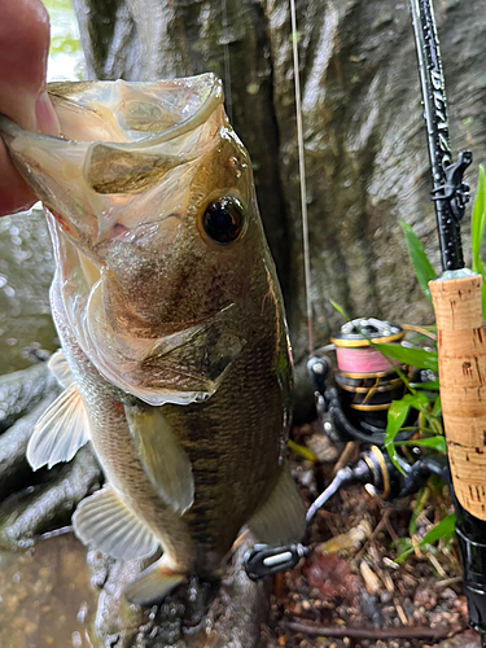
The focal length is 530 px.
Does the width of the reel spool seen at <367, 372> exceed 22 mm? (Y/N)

Y.

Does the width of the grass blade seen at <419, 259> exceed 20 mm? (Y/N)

N.

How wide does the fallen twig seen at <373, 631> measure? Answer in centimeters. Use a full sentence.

The span of the fallen twig seen at <373, 631> from edge to edge is 0.5 cm.

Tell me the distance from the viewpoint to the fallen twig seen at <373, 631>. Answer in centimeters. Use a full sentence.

In this image, the depth of the fallen twig seen at <373, 631> is roughly 26.9 cm.

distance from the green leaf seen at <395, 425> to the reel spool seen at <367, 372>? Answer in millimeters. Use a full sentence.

Taking depth into account, the green leaf seen at <395, 425> and the reel spool seen at <367, 372> are 43 mm apart.

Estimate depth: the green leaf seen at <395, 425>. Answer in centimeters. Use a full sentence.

The green leaf seen at <395, 425> is at a depth of 27.7 cm.

